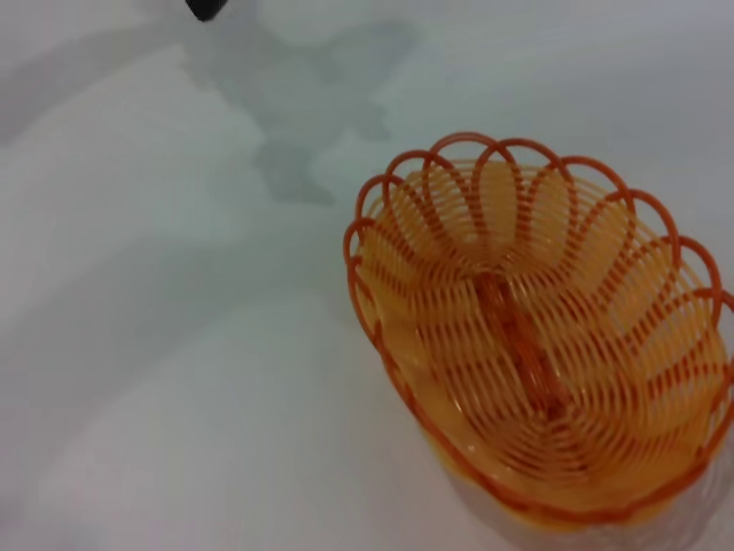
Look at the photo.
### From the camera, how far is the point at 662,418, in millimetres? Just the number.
254

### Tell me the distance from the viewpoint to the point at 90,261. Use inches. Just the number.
14.3

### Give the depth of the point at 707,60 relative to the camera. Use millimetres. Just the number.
472

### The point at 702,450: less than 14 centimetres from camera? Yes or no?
No.

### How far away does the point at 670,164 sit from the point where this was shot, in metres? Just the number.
0.400

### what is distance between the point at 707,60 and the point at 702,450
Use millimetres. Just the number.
343

